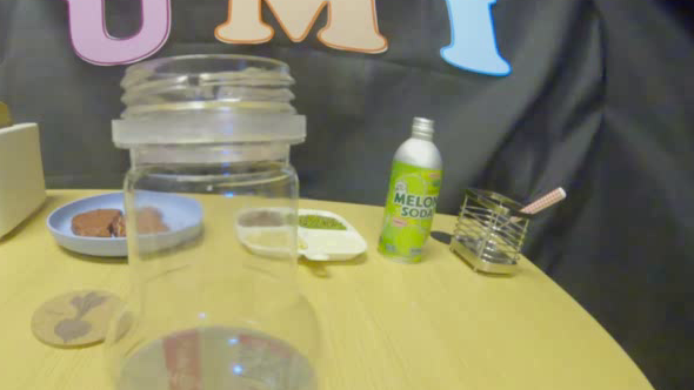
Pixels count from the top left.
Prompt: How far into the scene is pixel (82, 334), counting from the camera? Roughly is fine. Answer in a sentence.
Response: Measured from the camera, pixel (82, 334) is 22 cm away.

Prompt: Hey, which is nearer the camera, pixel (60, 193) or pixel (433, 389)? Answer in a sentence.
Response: Between pixel (60, 193) and pixel (433, 389), the lens is nearest to pixel (433, 389).

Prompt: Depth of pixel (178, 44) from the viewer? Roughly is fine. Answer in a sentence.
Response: The estimated depth of pixel (178, 44) from the camera is 69 cm.

